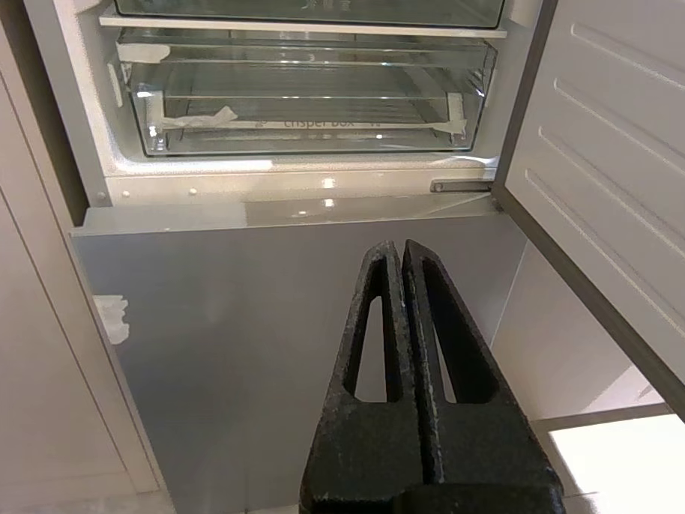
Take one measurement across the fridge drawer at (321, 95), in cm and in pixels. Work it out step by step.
Actual span ~ 44.7 cm
Edge pixels: (128, 91), (484, 100)
Span in pixels = sqrt((484 - 128)**2 + (100 - 91)**2) = 356 px
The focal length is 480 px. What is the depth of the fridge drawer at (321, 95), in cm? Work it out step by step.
Distance = focal length * actual span / span in pixels = 480 * 44.7 / 356 = 60.3 cm
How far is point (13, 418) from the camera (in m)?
0.85
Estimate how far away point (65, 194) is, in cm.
61.6
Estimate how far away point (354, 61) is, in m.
0.59
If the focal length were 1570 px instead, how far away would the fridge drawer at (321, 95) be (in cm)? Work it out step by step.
Distance = focal length * actual span / span in pixels = 1570 * 44.7 / 356 = 197.1 cm
